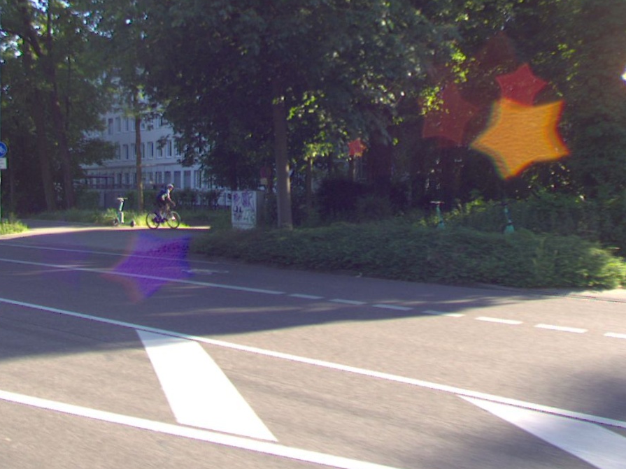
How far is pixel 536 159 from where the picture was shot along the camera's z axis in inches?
1042

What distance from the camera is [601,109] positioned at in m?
17.9

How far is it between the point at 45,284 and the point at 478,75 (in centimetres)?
1596

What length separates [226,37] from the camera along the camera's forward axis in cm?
1420

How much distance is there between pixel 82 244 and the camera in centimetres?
2210

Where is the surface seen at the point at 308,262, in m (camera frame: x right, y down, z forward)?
(-0.11, 0.52, 13.87)

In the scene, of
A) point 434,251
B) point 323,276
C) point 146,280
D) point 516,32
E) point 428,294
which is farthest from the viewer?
point 516,32

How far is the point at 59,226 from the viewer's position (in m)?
30.3

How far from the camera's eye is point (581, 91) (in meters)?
18.4

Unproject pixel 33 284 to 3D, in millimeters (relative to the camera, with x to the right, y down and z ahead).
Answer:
(-4414, 780, 10751)

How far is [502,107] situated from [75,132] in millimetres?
27728

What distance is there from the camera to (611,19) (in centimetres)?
1778

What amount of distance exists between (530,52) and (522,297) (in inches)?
596

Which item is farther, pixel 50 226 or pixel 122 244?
pixel 50 226

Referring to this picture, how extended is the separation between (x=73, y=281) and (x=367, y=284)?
4.92 meters

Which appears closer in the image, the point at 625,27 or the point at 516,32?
the point at 625,27

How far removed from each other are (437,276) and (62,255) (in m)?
9.89

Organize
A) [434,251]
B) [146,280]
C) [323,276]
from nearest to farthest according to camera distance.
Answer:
[146,280], [434,251], [323,276]

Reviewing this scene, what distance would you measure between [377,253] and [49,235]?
1623cm

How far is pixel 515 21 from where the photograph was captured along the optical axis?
2409cm

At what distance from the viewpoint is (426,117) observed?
22.4m

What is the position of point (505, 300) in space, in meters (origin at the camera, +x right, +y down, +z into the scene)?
(2.75, 0.90, 10.53)

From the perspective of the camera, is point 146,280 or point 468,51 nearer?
point 146,280
